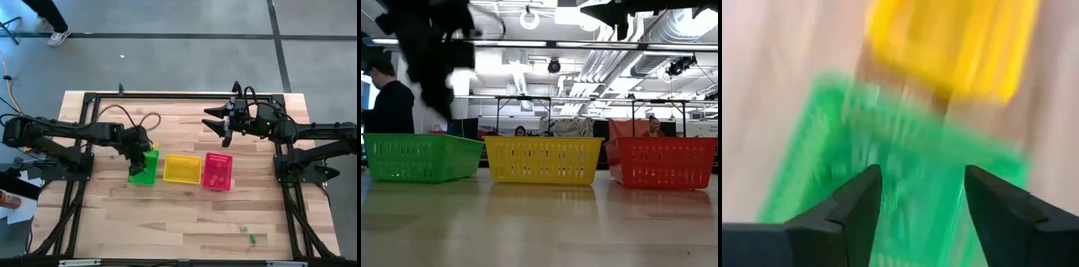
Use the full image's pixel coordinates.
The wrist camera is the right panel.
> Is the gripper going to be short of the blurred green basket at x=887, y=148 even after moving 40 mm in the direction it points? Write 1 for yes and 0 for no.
1
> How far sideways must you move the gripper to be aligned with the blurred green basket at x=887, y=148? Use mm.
25 mm to the left.
